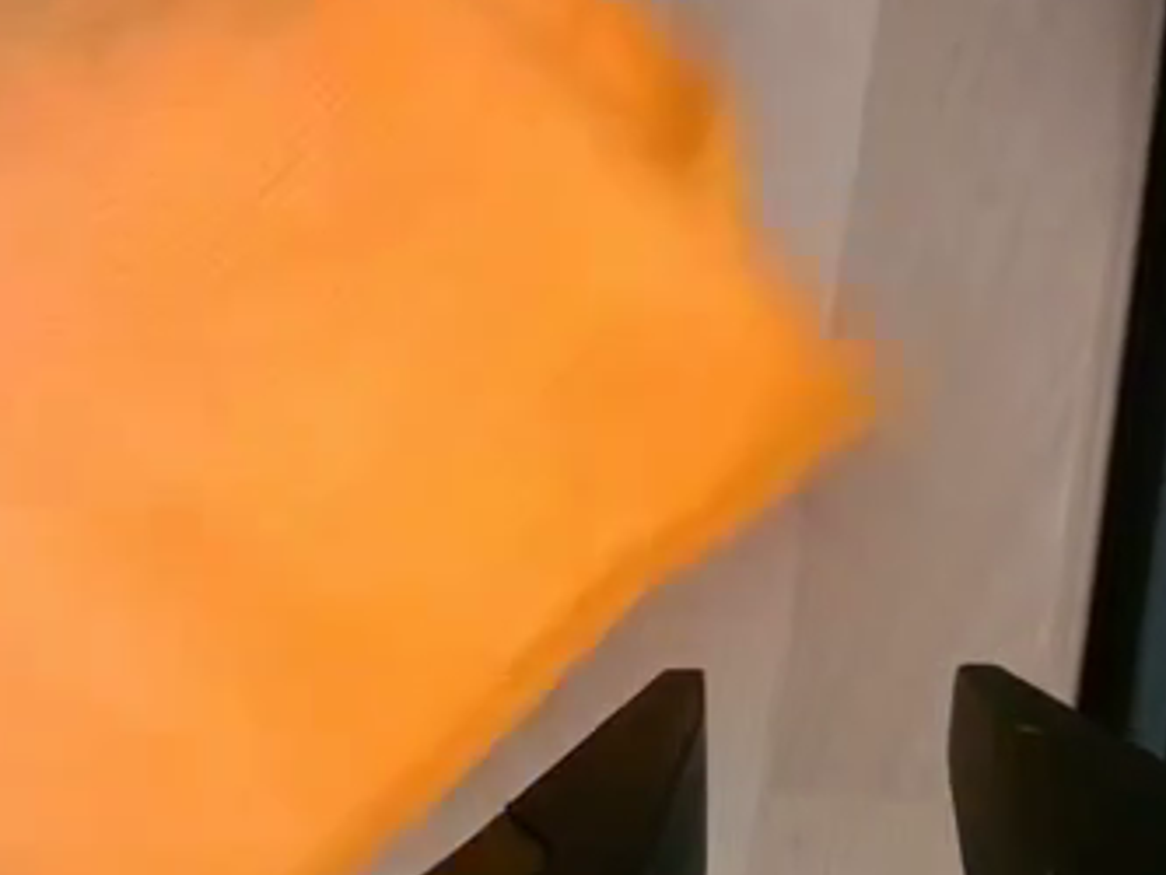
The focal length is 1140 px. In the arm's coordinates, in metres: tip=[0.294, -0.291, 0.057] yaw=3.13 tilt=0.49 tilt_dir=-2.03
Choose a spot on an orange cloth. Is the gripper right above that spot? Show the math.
Orange cloth: at (113, 418)
Going straight down, the gripper lands at: (694, 697)
Gap right in the picture ≈ -0.080 m
Gap up in the picture ≈ 0.039 m
Picture right, in the arm's axes = (cos(yaw), sin(yaw)) = (cos(3.13), sin(3.13)) = (-1.000, 0.012)
Picture up, in the arm's axes = (-sin(yaw), cos(yaw)) = (-0.012, -1.000)
Move = gap right × picture right + gap up × picture up = -0.080 × (-1.000, 0.012) + 0.039 × (-0.012, -1.000) = (0.080, -0.040) m
New position = tip + move = (0.294, -0.291) + (0.080, -0.040) = (0.374, -0.331) m
Length of the move = √(0.080² + (-0.040)²) = 0.089 m
Lined up (within 0.02 m)? 0.089 ≥ 0.02, so no
